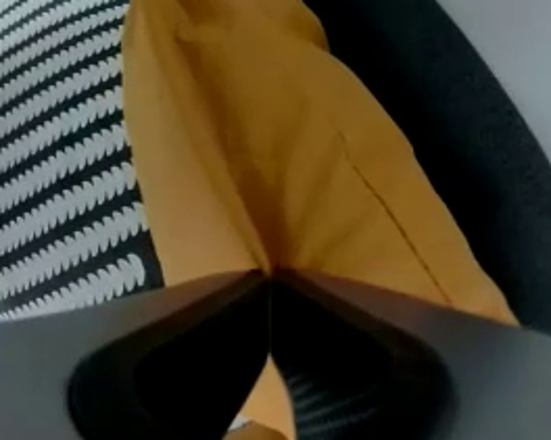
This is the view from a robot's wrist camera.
Give me the range from the camera to the spot at pixel x=30, y=78. I need it in cm.
=> 44.0 cm
depth of the spot at pixel x=101, y=288
I need it in cm.
=> 41.5 cm
Depth estimate for the spot at pixel x=74, y=274, please. I need it in cm.
=> 41.7 cm
Distance of the spot at pixel x=512, y=169 from the lens, in cm?
=> 17.7 cm
